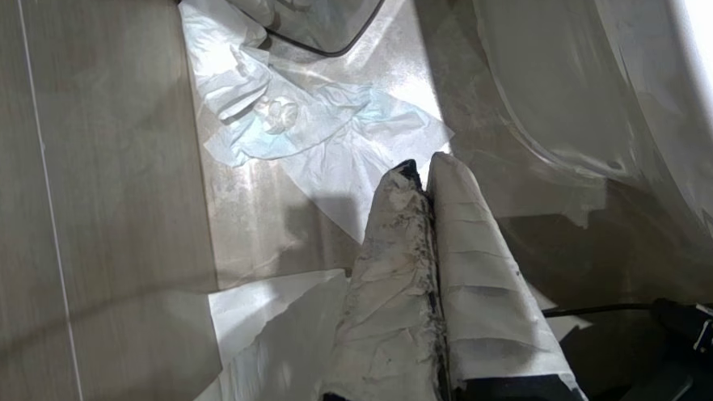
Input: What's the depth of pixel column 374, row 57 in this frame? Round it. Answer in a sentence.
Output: Pixel column 374, row 57 sits about 62 cm away.
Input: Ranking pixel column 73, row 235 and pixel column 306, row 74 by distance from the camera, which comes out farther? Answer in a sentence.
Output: Pixel column 306, row 74 is the farther one.
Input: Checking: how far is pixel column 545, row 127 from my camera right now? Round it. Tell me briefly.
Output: 59 cm, roughly.
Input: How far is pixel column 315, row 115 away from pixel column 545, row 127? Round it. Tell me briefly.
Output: Looks like 26 cm.
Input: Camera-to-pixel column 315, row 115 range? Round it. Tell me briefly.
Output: 61 cm from the camera.
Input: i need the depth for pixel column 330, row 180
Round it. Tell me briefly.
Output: Close to 62 cm.
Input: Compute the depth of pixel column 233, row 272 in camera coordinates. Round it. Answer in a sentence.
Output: It's about 62 cm away.
